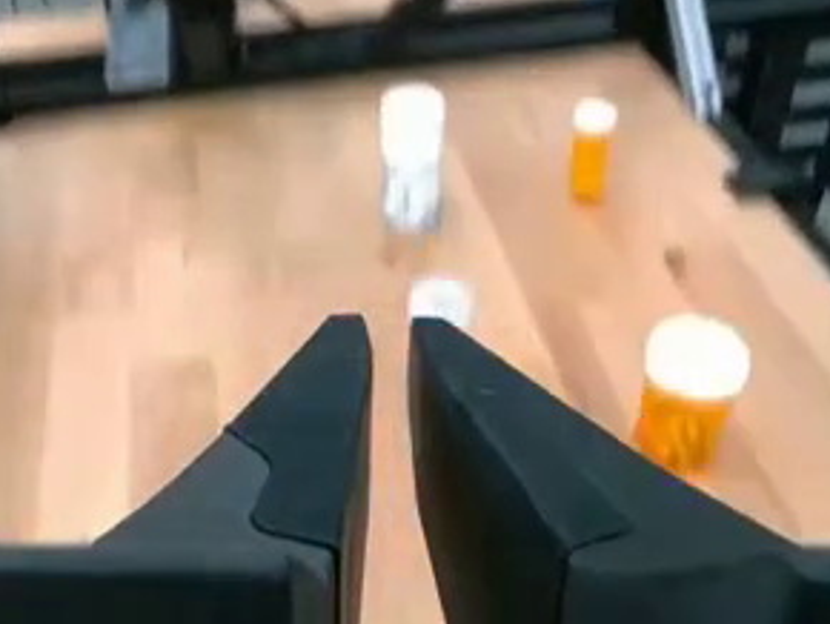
is the white cap seen at x=694, y=344 narrow enough for a gripper opening of 0.77 inches? (Y/N)
Answer: N
Which direction must the white cap seen at x=694, y=344 be moved, horizontally, to be centred in the photograph?
Answer: left
in the photo, does the small orange bottle seen at x=593, y=118 have to go down or up to get to the white cap seen at x=694, y=344?
Answer: down
